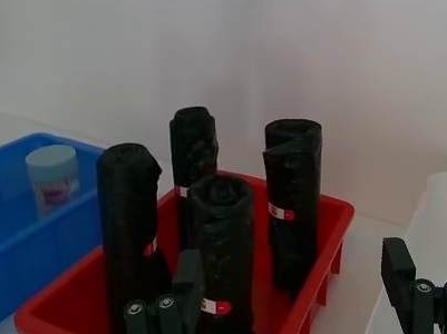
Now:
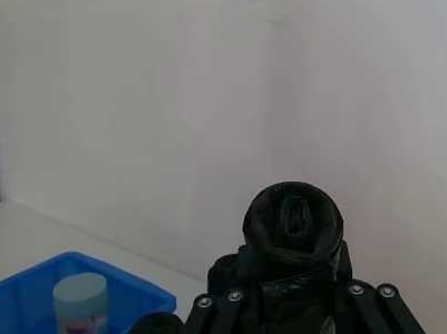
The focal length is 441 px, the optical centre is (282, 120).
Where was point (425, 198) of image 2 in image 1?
[365, 59]
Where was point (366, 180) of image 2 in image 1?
[313, 47]
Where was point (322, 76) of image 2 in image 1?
out of view
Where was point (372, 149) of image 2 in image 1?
[318, 16]
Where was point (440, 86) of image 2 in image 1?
out of view
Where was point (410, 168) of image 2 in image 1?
[352, 31]
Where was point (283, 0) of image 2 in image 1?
out of view
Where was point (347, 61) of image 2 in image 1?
out of view
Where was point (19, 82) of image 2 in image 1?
out of view
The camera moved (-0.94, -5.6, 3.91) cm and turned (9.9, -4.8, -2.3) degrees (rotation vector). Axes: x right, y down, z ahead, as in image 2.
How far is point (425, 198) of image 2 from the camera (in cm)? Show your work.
In image 1: (365, 59)
Lens distortion: small
Without the rotation = (365, 59) rotated by (-9.9, 4.8, 2.3) degrees = (404, 139)
Shift in y = 139 - 198 = -59 px
Pixels from centre = 139 - 120 = 19 px
Depth = (focal length · move down - pixels from centre · move ahead) / shift = (441 · (-5.6) - 19 · 3.91) / (-59) = (-2469.6 - 74.29) / (-59) = -2543.89 / (-59) = 43.1 cm
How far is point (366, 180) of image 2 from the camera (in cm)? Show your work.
In image 1: (313, 47)
Lens distortion: small
Without the rotation = (313, 47) rotated by (-9.9, 4.8, 2.3) degrees = (351, 126)
Shift in y = 126 - 180 = -54 px
Pixels from centre = 126 - 120 = 6 px
Depth = (focal length · move down - pixels from centre · move ahead) / shift = (441 · (-5.6) - 6 · 3.91) / (-54) = (-2469.6 - 23.46) / (-54) = -2493.06 / (-54) = 46.2 cm
